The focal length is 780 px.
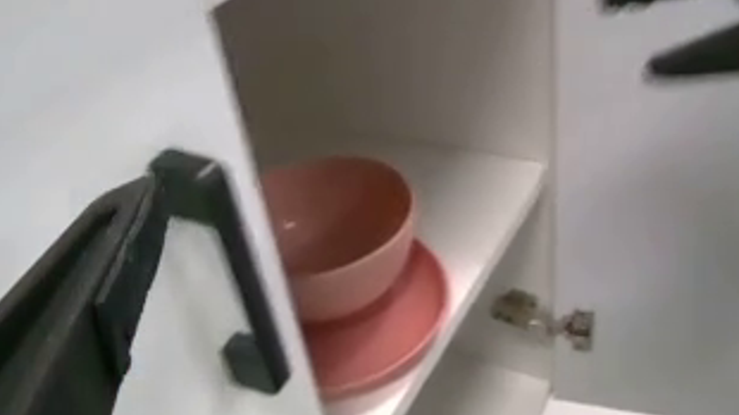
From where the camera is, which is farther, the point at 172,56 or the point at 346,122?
the point at 346,122

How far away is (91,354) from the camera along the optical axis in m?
0.102

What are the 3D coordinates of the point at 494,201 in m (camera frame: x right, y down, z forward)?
(0.107, -0.004, 0.659)

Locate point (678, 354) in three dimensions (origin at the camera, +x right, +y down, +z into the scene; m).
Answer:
(0.307, 0.146, 0.750)

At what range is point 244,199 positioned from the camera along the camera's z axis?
273 mm

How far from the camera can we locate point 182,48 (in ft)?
0.763

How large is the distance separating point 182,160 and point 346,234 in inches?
14.75

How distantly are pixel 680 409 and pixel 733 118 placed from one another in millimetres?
341

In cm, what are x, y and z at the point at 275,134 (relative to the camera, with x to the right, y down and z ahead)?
(-9.3, -7.2, 79.5)

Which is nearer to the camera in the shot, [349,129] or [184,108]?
[184,108]

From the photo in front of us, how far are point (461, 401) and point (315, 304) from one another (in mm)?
370

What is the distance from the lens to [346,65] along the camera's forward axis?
0.728 m

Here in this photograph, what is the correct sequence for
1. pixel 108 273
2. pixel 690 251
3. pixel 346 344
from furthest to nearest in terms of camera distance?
pixel 690 251 → pixel 346 344 → pixel 108 273

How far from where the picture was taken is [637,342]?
0.758 metres

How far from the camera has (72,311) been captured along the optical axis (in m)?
0.099

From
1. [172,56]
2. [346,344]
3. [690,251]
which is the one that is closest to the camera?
[172,56]

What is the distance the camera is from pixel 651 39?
59.4cm

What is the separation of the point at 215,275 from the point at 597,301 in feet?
1.858

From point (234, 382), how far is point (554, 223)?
19.53 inches

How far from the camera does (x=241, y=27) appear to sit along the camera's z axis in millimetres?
758

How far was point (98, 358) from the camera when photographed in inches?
4.12

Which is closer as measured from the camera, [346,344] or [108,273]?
[108,273]
